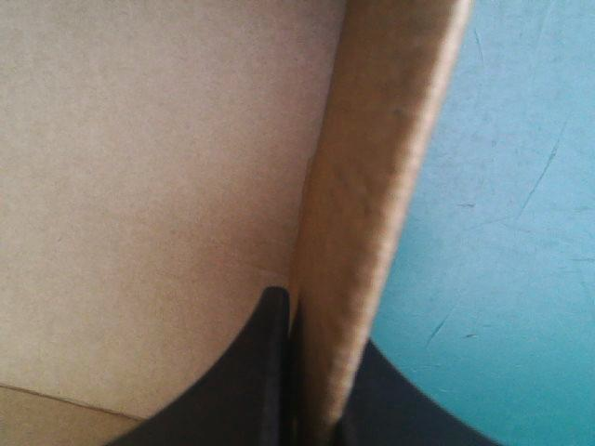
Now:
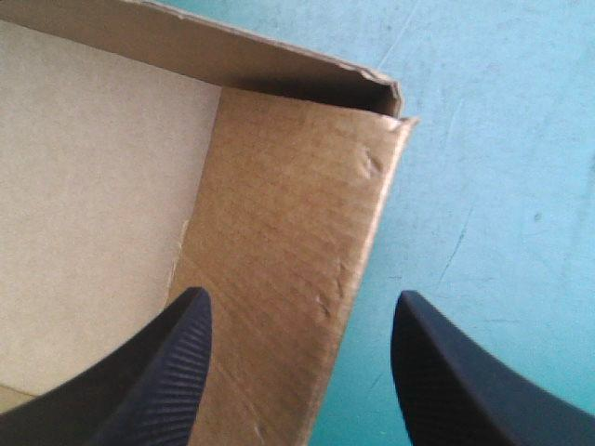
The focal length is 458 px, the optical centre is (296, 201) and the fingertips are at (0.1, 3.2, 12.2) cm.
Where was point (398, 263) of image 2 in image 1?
[471, 188]
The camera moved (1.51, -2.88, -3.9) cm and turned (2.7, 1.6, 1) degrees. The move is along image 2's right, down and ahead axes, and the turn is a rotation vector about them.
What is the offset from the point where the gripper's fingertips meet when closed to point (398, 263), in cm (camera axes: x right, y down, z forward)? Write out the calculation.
In image 1: (471, 188)
Lens distortion: small
Corrected for the turn = (471, 188) rotated by (-2.7, -1.6, -1) degrees = (456, 207)
Parallax in x = 456 − 398 = 58 px
Pixels from centre = 456 − 296 = 160 px
Depth = (focal length × move right − pixels from centre × move ahead) ÷ parallax = (458 × 1.51 − 160 × (-3.9)) ÷ 58 = (691.58 − (-624)) ÷ 58 = 1315.58 ÷ 58 = 22.7 cm
Right of the camera = (x − centre x) × depth ÷ focal length = (398 − 296) × 22.7 ÷ 458 = 5.1 cm
Down from the camera = (y − centre y) × depth ÷ focal length = (263 − 201) × 22.7 ÷ 458 = 3.1 cm
Offset = (right, down, depth) − fingertips = (5.1, 3.1, 22.7) − (0.1, 3.2, 12.2) = (5.0, -0.1, 10.5) cm
Is that point where the fingertips would close? no
